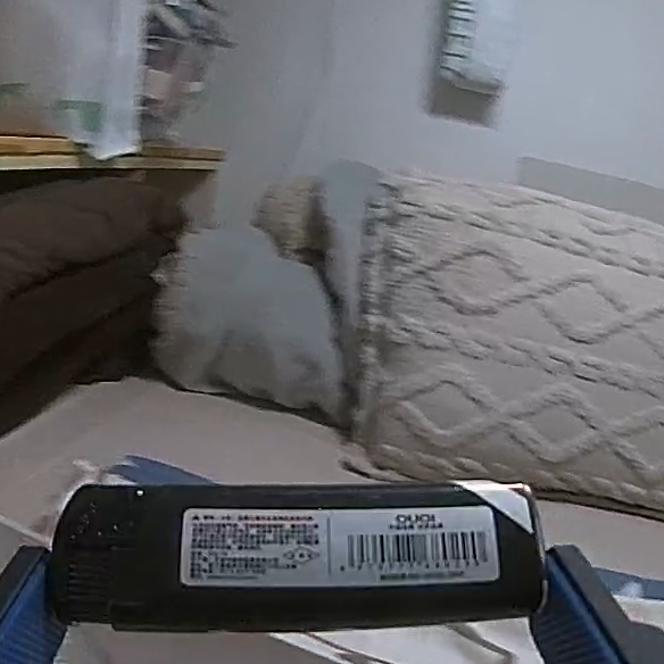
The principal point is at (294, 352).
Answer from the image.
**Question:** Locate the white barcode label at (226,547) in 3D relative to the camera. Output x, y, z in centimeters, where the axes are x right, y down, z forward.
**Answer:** (-1.0, 2.7, 10.6)

